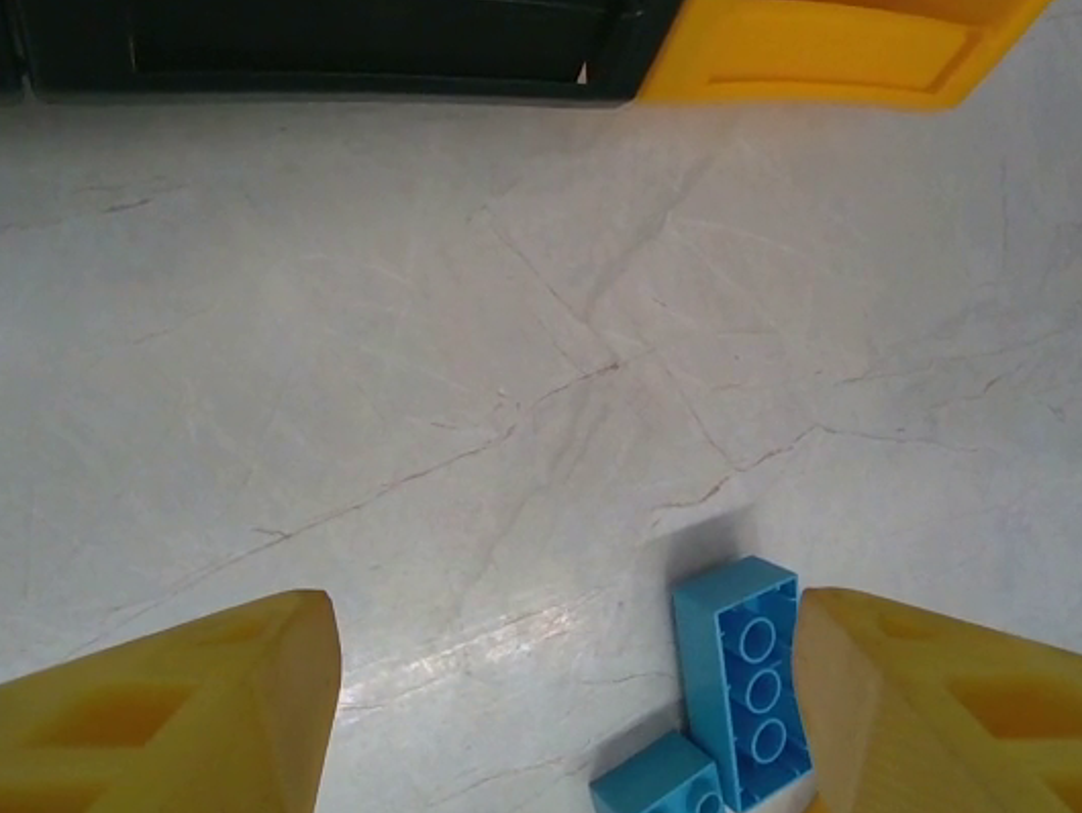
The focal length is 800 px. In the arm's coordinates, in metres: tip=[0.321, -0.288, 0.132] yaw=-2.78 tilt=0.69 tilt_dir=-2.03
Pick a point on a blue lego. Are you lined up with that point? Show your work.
Blue lego: at (666, 779)
Going straight down, the gripper lands at: (317, 480)
Error right in the image ~ 0.091 m
Error up in the image ~ -0.092 m
Image right, in the arm's axes = (cos(yaw), sin(yaw)) = (cos(-2.78), sin(-2.78)) = (-0.935, -0.354)
Image up, in the arm's axes = (-sin(yaw), cos(yaw)) = (0.354, -0.935)
Move = error right * image right + error up * image up = 0.091 * (-0.935, -0.354) + (-0.092) * (0.354, -0.935) = (-0.118, 0.054) m
Target = tip + move = (0.321, -0.288) + (-0.118, 0.054) = (0.203, -0.234) m
Length of the move = sqrt((-0.118)**2 + 0.054**2) = 0.130 m
Lined up (within 0.02 m)? 0.130 >= 0.02, so no
